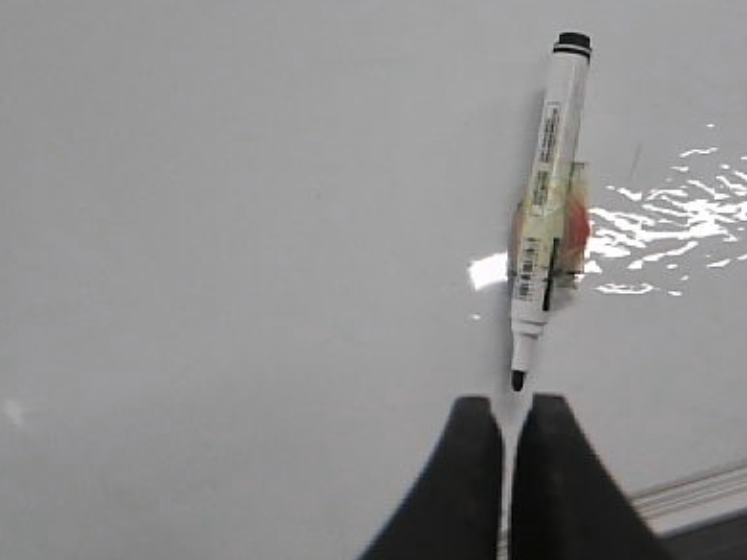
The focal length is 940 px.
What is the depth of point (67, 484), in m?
0.348
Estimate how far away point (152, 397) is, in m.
0.355
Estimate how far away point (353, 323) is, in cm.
36.6
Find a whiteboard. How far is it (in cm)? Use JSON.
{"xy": [228, 27], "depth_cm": 37.9}
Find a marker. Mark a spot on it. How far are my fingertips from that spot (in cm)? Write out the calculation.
Where the fingertips would meet: at (505, 464), depth ≈ 11.6 cm
Marker: at (543, 210), depth ≈ 35.8 cm
Forward = object depth - fingertip depth = 35.8 - 11.6 = 24.2 cm
Right of the fingertips ≈ 1.3 cm
Down from the fingertips ≈ -2.8 cm
Total distance = √(forward² + right² + down²) = √(24.2² + 1.3² + (-2.8)²) = 24.4 cm
